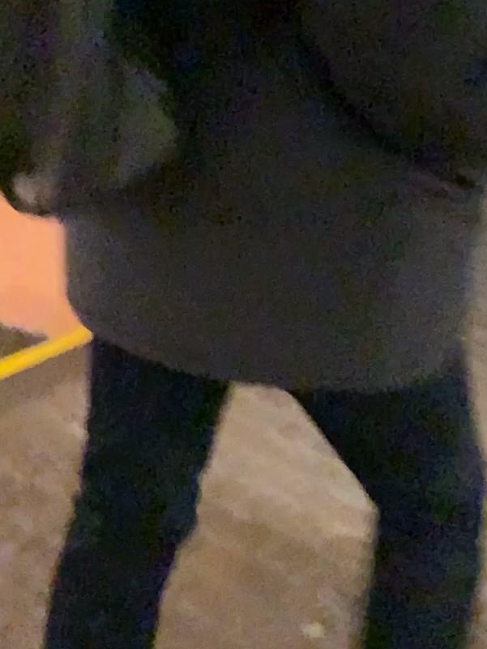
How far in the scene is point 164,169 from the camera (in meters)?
1.14

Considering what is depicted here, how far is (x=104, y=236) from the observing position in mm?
1154

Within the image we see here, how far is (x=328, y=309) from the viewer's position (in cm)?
118

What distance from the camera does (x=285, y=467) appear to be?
2.53 m

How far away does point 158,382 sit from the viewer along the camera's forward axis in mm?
1391

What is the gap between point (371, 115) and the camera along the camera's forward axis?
1.05 m

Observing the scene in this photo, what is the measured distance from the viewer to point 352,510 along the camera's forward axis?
2276mm

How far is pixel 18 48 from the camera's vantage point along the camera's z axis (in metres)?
1.05

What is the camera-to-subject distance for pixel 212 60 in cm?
109
